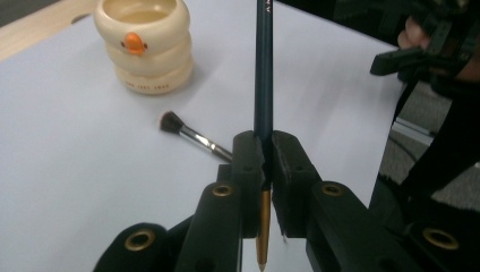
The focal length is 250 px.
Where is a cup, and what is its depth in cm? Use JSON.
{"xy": [142, 25], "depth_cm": 24.8}
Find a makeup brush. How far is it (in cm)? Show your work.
Location: (172, 125)
Edge pixels: (161, 118), (224, 148)
Size in pixels = sqrt((224 - 161)^2 + (148 - 118)^2) = 70 px
True size: about 8.2 cm
Depth = focal length * true size / size in pixels = 250 * 8.2 / 70 = 29.3 cm
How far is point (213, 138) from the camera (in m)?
0.298
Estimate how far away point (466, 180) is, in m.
1.044
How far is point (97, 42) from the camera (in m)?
0.370
